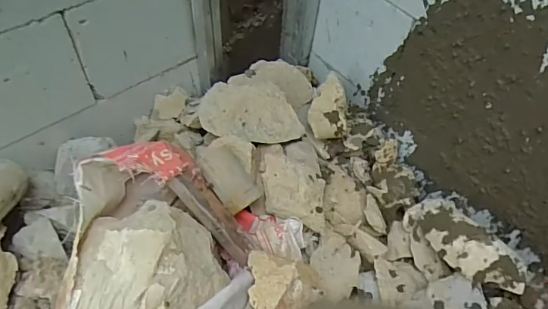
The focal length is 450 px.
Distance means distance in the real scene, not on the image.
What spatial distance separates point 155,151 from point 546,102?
0.59 metres

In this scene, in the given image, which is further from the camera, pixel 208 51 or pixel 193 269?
pixel 208 51

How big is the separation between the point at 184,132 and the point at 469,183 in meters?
0.55

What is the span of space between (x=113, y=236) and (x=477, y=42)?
0.58 m

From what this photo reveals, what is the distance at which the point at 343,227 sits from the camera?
807mm

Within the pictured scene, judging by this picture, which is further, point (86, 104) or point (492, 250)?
point (86, 104)

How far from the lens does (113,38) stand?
2.447ft

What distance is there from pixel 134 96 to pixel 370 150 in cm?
46.8

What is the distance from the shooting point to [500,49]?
24.29 inches

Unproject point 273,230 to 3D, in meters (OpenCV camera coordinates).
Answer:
(-0.001, 0.135, 0.790)

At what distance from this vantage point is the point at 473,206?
2.666ft

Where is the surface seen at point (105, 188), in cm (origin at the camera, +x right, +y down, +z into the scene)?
(-28.3, 5.7, 74.9)

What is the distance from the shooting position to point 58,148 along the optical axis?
2.648 ft

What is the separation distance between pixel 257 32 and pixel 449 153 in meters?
0.46

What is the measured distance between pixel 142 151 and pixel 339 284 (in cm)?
40.0

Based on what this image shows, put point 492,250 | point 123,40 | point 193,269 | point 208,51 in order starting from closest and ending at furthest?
point 193,269 → point 492,250 → point 123,40 → point 208,51

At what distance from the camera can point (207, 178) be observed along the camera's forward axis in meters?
0.75

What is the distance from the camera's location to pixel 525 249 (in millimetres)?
775

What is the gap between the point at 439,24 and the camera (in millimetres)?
673

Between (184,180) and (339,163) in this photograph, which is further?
(339,163)

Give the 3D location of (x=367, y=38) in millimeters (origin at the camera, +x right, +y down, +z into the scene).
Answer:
(168, -209, 800)

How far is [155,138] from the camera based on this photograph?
899 mm

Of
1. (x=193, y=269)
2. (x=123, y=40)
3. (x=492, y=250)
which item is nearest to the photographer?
(x=193, y=269)
